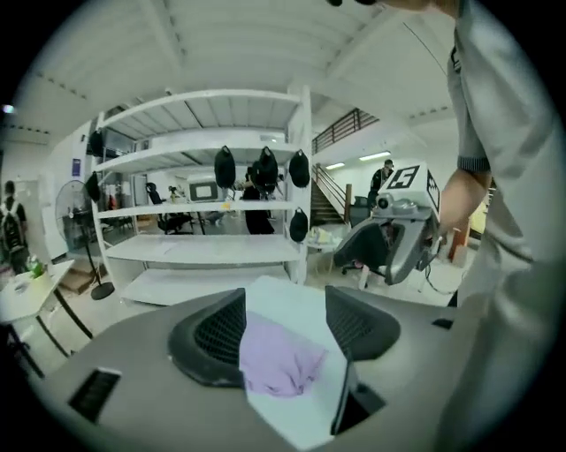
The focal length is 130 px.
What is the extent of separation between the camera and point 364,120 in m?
2.875

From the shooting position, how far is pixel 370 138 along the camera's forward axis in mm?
3201

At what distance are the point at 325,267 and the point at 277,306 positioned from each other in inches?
65.38

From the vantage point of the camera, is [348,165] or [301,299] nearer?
[301,299]

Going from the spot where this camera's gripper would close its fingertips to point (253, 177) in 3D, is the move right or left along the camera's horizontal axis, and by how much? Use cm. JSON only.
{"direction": "left", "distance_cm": 20.0}

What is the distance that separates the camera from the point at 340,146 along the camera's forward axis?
14.045 ft

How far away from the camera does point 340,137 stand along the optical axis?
4.002 metres

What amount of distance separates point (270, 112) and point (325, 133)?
5033 millimetres

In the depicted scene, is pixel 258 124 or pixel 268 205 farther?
pixel 258 124

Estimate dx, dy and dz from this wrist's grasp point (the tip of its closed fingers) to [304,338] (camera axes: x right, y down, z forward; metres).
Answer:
(0.060, 0.306, 0.230)

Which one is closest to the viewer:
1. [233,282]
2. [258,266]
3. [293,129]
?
[293,129]

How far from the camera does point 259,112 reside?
0.998 meters

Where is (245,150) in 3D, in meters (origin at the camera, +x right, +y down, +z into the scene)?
(-0.272, -0.541, 0.870)

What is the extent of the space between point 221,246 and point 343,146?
5.173 meters

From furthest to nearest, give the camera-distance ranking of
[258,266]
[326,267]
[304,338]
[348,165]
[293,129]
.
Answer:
[348,165]
[326,267]
[258,266]
[293,129]
[304,338]

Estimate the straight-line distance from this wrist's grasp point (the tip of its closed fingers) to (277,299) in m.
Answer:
0.484

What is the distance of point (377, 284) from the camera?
147.3 centimetres

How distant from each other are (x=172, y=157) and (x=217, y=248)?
88.8 centimetres

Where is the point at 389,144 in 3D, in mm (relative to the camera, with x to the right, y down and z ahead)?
(3321, -2524, 3100)

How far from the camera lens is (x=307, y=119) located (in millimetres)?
845

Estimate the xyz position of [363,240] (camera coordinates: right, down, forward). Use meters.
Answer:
(0.132, 0.026, 0.200)

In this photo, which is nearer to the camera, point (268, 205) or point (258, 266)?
point (268, 205)

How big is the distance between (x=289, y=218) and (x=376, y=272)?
4.702ft

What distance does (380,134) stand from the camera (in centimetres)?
284.7

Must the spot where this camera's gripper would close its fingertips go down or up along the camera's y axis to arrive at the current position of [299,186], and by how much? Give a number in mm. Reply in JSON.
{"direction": "up", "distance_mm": 335}

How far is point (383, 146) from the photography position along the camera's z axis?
3.293 metres

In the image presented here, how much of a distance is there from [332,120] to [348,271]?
549.9 cm
